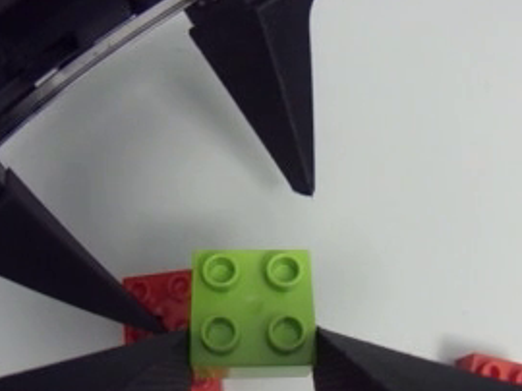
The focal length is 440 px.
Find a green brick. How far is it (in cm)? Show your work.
Pixel: (252, 295)
Edges: (252, 250), (252, 374)
Apparent size = 374 − 250 = 124 px
Physical size ≈ 3.2 cm
Distance from the camera = focal length × physical size / apparent size = 440 × 3.2 / 124 = 11.4 cm
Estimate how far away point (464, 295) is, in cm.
17.7
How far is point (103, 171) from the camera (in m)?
0.215
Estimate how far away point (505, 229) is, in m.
0.188
